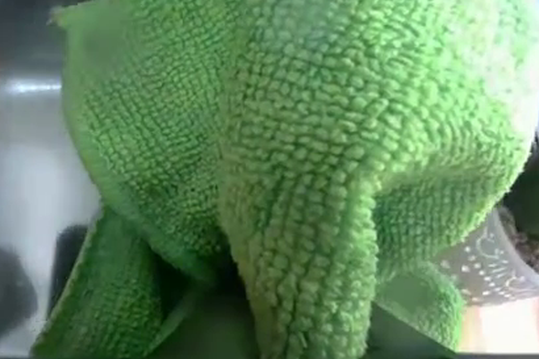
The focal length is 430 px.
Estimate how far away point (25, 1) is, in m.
0.19
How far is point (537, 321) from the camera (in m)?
0.32
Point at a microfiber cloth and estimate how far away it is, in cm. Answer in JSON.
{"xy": [303, 96], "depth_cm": 6.7}
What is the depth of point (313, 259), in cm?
6.5
